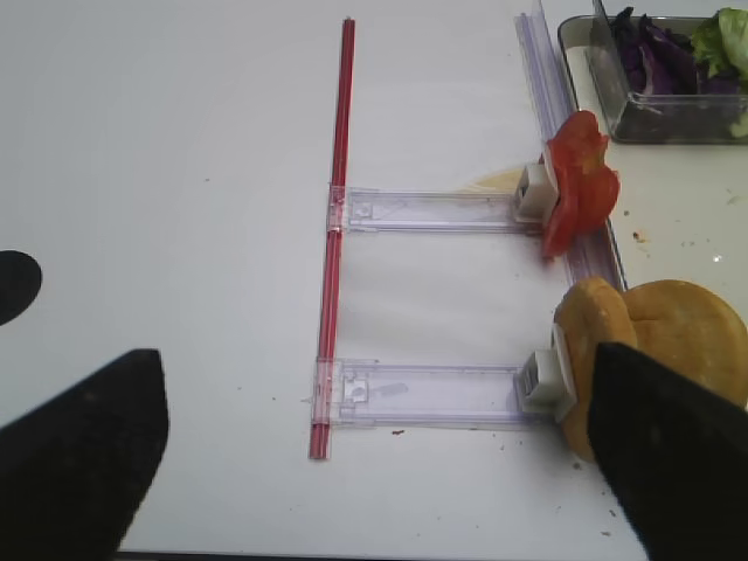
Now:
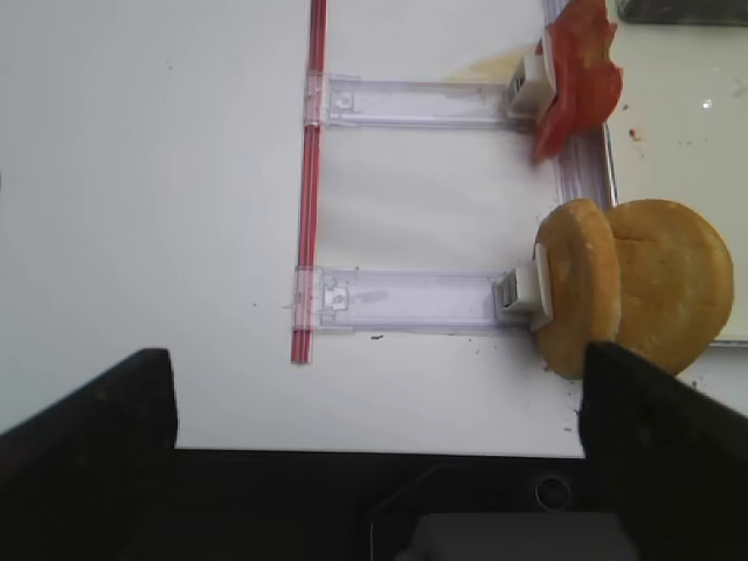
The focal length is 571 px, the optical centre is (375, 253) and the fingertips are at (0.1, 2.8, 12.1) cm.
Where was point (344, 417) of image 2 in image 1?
[363, 519]
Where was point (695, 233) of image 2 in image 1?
[707, 305]
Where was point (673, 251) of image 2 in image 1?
[688, 325]
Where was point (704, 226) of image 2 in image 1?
[714, 299]
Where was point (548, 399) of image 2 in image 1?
[582, 499]
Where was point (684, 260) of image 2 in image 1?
[699, 332]
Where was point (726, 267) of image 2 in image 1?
[741, 332]
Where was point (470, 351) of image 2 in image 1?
[494, 446]
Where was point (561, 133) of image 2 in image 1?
[567, 230]
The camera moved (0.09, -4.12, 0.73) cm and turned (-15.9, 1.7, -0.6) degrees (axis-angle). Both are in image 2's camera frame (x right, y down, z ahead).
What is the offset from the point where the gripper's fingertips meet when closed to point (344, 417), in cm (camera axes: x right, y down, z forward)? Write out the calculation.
In image 1: (363, 519)
Lens distortion: small
Without the rotation = (363, 519) rotated by (15.9, -1.7, 0.6) degrees = (346, 344)
Disparity in y = 344 - 417 = -73 px
Pixels from centre = 344 - 253 = 91 px
Depth = (focal length * move down - pixels from centre * move ahead) / disparity = (571 * (-4.12) - 91 * 0.73) / (-73) = (-2352.52 - 66.43) / (-73) = -2418.95 / (-73) = 33.1 cm
Right of the camera = (x - centre x) * depth / focal length = (344 - 375) * 33.1 / 571 = -1.8 cm
Down from the camera = (y - centre y) * depth / focal length = (417 - 253) * 33.1 / 571 = 9.5 cm
From the fingertips = (right, down, depth) - fingertips = (-1.8, 9.5, 33.1) - (0.1, 2.8, 12.1) = (-1.9, 6.7, 21.0) cm
If I closed now, would that point be between the fingertips? no
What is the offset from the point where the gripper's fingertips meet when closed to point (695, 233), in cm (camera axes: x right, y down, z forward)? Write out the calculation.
In image 1: (707, 305)
Lens distortion: small
Without the rotation = (707, 305) rotated by (15.9, -1.7, 0.6) degrees = (689, 149)
Disparity in y = 149 - 233 = -84 px
Pixels from centre = 149 - 253 = -104 px
Depth = (focal length * move down - pixels from centre * move ahead) / disparity = (571 * (-4.12) - (-104) * 0.73) / (-84) = (-2352.52 - (-75.92)) / (-84) = -2276.6 / (-84) = 27.1 cm
Right of the camera = (x - centre x) * depth / focal length = (695 - 375) * 27.1 / 571 = 15.2 cm
Down from the camera = (y - centre y) * depth / focal length = (233 - 253) * 27.1 / 571 = -0.9 cm
From the fingertips = (right, down, depth) - fingertips = (15.2, -0.9, 27.1) - (0.1, 2.8, 12.1) = (15.1, -3.7, 15.0) cm
If I closed now, would that point be between the fingertips? no
